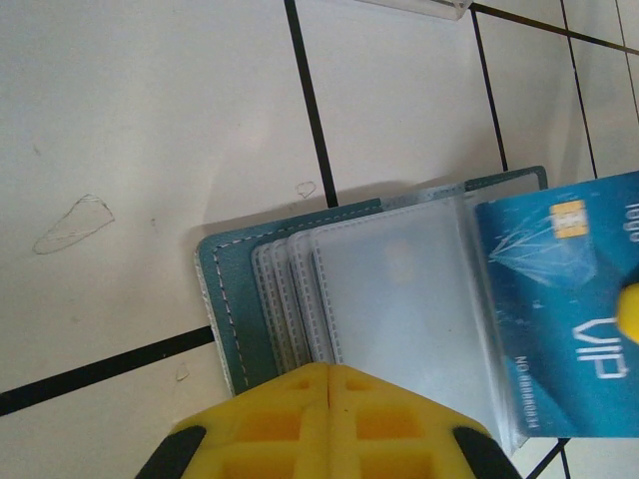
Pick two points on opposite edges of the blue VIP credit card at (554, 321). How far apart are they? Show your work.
Actual span: about 8.3 cm
Edge pixels: (554, 189), (554, 436)
Span in the image = 436 - 189 = 247 px
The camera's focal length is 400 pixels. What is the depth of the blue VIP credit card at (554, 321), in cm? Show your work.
Distance = focal length * actual span / span in the image = 400 * 8.3 / 247 = 13.4 cm
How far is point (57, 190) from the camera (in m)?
0.077
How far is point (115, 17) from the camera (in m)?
0.086
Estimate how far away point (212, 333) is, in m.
0.091
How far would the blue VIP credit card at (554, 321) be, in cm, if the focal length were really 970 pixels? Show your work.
Distance = focal length * actual span / span in the image = 970 * 8.3 / 247 = 32.6 cm
